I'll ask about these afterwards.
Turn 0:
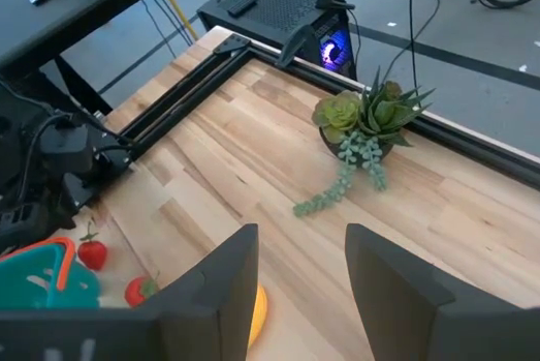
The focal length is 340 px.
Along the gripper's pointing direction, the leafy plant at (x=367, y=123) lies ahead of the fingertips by 288 millimetres.
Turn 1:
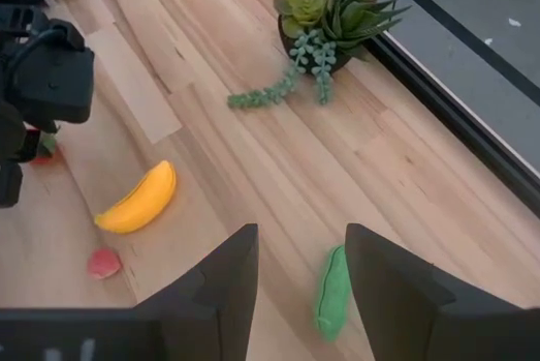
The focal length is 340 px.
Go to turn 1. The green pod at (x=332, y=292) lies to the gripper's right.
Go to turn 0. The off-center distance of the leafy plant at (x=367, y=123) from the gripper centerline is 95 millimetres right.
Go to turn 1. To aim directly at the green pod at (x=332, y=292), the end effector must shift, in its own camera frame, down.
